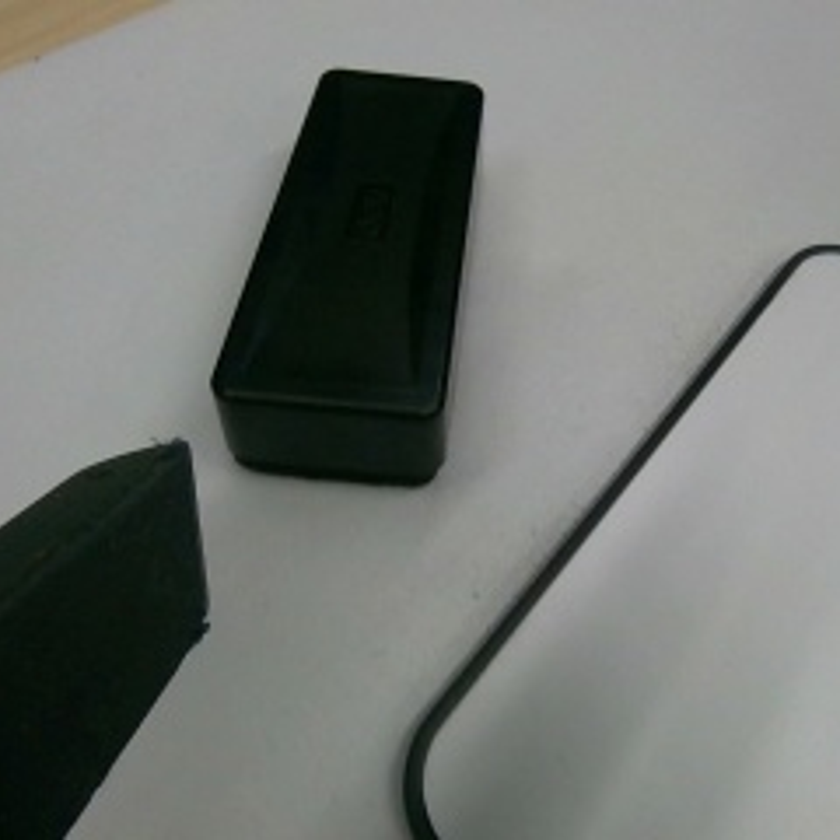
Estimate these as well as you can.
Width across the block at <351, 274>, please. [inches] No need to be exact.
Something like 2 inches.

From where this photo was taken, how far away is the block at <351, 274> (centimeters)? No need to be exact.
It's 18 centimeters away.

